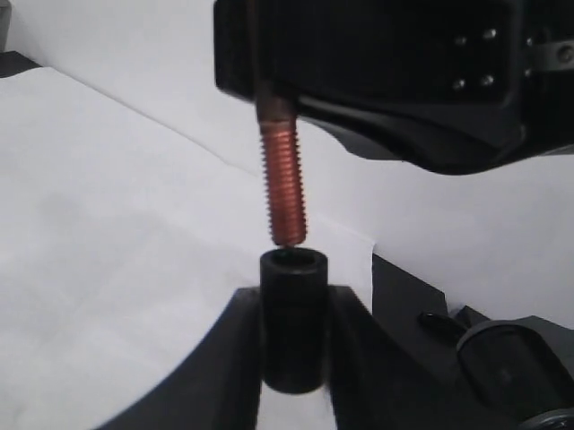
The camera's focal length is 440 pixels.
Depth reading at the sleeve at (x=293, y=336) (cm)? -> 10.5 cm
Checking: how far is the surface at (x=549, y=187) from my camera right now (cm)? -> 57.9 cm
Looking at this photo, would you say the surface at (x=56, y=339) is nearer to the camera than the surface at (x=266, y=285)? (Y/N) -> N
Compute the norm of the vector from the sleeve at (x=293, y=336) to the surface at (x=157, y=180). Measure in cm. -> 51.1 cm
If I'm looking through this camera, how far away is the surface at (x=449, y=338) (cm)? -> 60.0 cm
